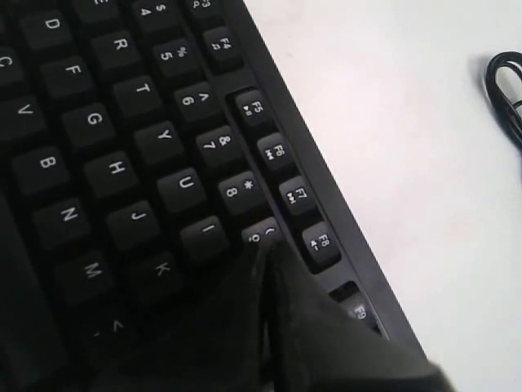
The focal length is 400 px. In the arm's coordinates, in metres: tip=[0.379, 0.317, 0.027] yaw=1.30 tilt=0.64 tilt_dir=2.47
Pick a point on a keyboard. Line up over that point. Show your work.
Keyboard: pixel (158, 150)
Where the gripper would land: (247, 289)
Gap right in the image ≈ -0.033 m
Gap up in the image ≈ 0.047 m
Image right, in the arm's axes = (cos(yaw), sin(yaw)) = (cos(1.30), sin(1.30)) = (0.267, 0.964)
Image up, in the arm's axes = (-sin(yaw), cos(yaw)) = (-0.964, 0.267)
Move = gap right * image right + gap up * image up = -0.033 * (0.267, 0.964) + 0.047 * (-0.964, 0.267) = (-0.054, -0.019) m
New position = tip + move = (0.379, 0.317) + (-0.054, -0.019) = (0.325, 0.298) m
Length of the move = sqrt((-0.054)^2 + (-0.019)^2) = 0.057 m
Already lined up (within 0.02 m)? 0.057 >= 0.02, so no
